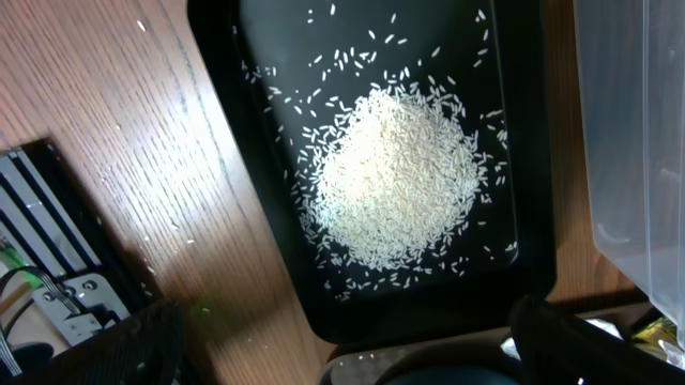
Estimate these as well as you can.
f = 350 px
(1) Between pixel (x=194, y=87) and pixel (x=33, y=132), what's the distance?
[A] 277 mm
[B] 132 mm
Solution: B
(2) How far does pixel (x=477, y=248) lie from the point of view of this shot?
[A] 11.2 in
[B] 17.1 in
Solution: A
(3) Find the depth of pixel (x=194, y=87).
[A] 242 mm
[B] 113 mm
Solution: A
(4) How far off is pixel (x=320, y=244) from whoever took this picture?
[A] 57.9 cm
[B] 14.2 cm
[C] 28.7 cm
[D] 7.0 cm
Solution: C
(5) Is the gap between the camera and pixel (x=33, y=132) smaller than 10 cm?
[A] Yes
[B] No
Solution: B
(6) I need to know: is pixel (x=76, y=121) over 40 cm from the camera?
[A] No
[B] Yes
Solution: A
